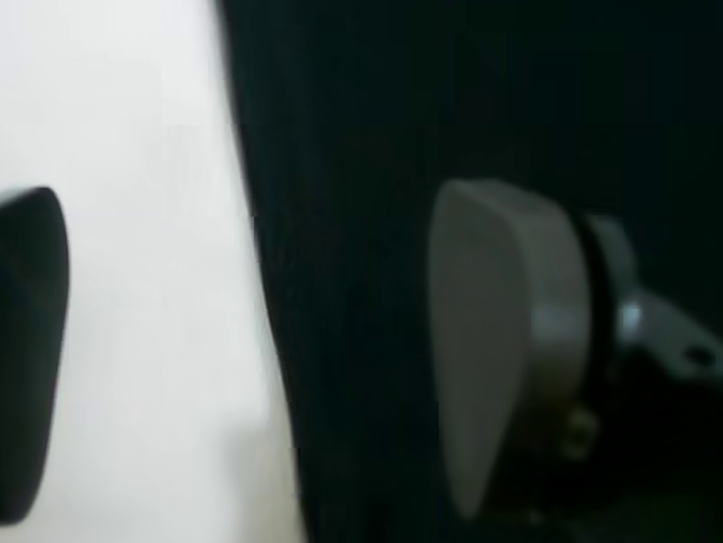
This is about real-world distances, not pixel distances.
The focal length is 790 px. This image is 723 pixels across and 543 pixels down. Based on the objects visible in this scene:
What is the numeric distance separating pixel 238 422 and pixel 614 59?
0.473 feet

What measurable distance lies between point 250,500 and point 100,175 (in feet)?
0.362

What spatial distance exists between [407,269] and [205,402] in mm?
76

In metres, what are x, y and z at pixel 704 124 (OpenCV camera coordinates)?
(0.081, -0.035, 0.199)

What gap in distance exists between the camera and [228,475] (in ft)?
0.783

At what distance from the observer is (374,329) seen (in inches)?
8.76

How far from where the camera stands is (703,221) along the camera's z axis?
200mm

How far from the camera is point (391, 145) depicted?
0.221m

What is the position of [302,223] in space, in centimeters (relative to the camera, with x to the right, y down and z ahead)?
(-1.8, -1.4, 22.7)

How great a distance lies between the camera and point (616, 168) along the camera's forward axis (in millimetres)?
205

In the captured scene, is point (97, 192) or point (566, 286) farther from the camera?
point (97, 192)

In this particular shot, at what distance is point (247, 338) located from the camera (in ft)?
0.766

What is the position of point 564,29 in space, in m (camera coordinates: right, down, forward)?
(0.051, -0.062, 0.208)

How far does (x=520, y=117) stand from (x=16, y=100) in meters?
0.154

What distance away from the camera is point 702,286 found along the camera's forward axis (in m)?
0.200

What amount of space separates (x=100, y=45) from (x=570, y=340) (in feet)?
0.649

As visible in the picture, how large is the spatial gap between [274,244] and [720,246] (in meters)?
0.115

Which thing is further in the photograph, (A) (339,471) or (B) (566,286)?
(A) (339,471)

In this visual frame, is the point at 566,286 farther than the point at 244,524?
No

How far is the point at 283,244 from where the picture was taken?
0.228 m

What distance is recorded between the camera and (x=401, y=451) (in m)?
0.221
